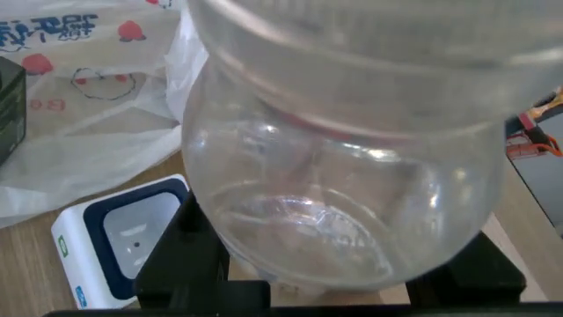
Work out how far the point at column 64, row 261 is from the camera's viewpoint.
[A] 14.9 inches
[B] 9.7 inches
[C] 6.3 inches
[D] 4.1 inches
[B]
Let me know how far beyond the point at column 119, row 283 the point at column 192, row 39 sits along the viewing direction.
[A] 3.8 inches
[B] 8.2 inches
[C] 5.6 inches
[A]
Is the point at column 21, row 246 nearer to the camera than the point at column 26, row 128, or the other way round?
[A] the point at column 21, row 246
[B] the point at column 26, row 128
[A]
